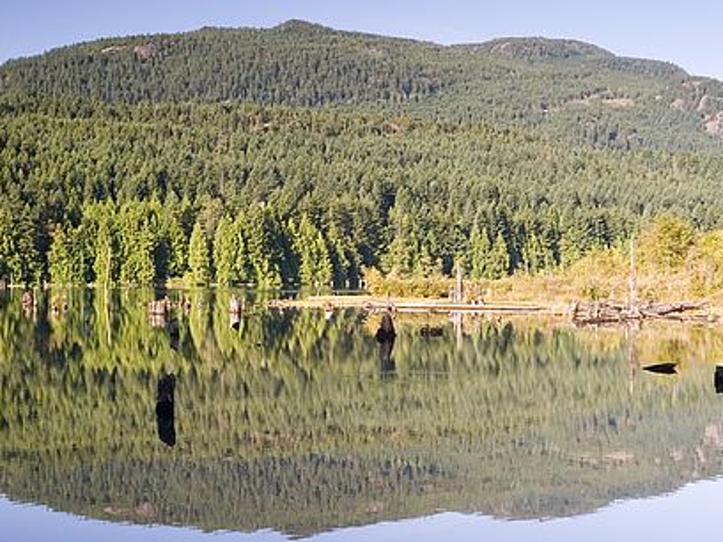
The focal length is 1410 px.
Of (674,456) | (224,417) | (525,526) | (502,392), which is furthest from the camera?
(502,392)

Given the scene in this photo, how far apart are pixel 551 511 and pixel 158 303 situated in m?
52.0

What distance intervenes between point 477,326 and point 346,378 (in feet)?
80.9

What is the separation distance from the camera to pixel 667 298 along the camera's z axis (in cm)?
7549

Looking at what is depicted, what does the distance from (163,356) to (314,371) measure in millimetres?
6305

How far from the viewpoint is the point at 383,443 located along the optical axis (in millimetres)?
20811

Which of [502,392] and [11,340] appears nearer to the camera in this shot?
[502,392]

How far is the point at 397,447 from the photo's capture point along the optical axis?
20488 mm

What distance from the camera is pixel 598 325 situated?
193 feet

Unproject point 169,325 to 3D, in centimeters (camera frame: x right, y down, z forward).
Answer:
(-797, 225, 5810)

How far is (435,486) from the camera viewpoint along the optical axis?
17114 millimetres

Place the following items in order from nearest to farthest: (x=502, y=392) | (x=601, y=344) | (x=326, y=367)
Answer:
(x=502, y=392) < (x=326, y=367) < (x=601, y=344)

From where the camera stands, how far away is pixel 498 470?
60.3ft

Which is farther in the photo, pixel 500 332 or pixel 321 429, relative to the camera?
pixel 500 332

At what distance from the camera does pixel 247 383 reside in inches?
1194

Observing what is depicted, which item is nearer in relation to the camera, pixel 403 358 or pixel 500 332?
pixel 403 358

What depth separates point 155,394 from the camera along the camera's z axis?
27.4 metres

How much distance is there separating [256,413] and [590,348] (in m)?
20.3

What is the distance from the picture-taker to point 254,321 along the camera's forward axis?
62570mm

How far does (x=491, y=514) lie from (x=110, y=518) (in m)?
4.09

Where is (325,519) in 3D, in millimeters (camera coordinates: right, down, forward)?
(-386, 2649, 14836)

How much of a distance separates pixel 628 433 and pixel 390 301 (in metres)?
56.2

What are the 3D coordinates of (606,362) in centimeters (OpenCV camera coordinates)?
(634, 238, 3658)
